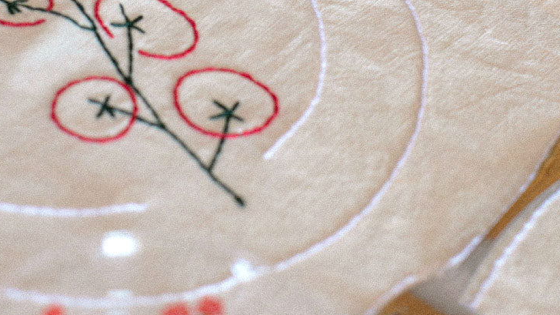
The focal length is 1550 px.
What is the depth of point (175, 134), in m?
0.483
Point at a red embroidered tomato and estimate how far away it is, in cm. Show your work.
Position in the image: (224, 103)
Edges: (173, 93), (278, 112)
Span in pixels = √((278 - 173)² + (112 - 93)²) = 107 px
Actual span ≈ 3.4 cm
Depth = focal length × actual span / span in pixels = 1550 × 3.4 / 107 = 49.3 cm
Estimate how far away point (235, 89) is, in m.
0.501
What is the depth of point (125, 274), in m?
0.422
